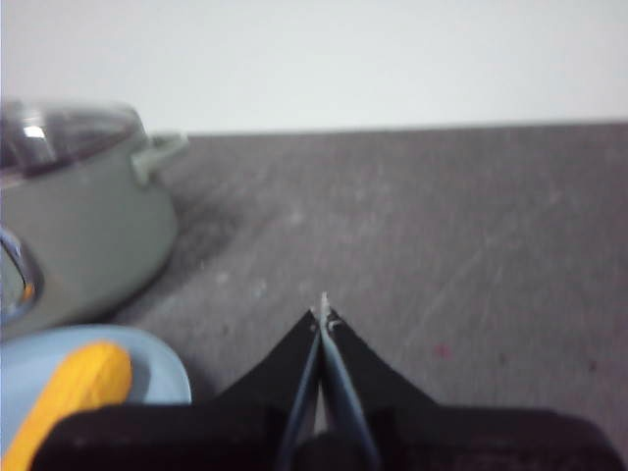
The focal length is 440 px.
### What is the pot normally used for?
It is normally used for cooking food.

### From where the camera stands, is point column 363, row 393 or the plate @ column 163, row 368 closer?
point column 363, row 393

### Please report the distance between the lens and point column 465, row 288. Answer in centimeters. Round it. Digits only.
35

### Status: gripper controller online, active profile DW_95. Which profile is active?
The active profile is DW_95.

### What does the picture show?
A dark speckled surface with a grey lidded pot and a light-blue plate holding a yellow-orange object on the left, and dark gripper fingers at the bottom.

